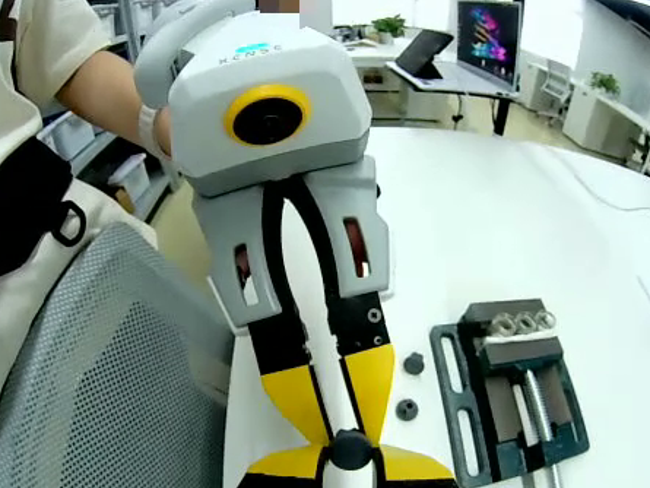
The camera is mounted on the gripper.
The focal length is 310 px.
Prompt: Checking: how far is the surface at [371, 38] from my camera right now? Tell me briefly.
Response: 101.7 inches.

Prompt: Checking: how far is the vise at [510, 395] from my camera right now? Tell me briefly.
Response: 7.5 inches.

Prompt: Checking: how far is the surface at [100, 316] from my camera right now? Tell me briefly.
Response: 7.3 inches.

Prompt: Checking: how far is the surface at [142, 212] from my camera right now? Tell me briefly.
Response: 63.0 inches.

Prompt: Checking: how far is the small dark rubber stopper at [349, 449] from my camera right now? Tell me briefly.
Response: 4.1 inches.

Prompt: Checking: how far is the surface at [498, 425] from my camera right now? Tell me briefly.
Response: 6.8 inches.

